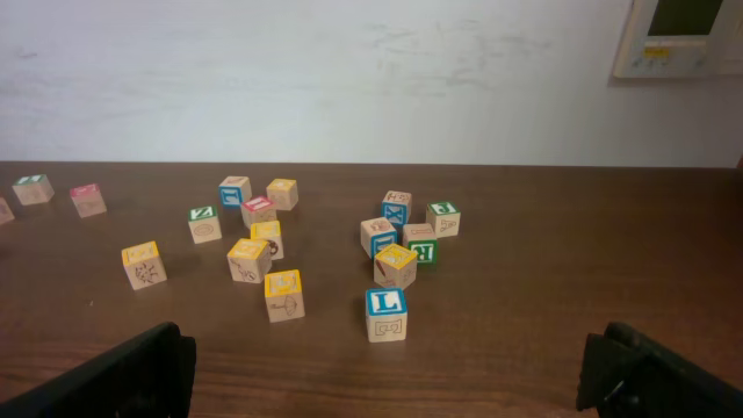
Input: Measure how far the yellow block seen at [282, 280] is from the gripper's fingertips. Give it in inches. Just the number.
Output: 9.8
Input: Where's the cube seen at [143, 262] relative to the claw, left or right?
Output: left
Input: In the approach direction, what's the distance between the fingertips and the cube seen at [143, 262] (inches)? Just the number.
Output: 9.3
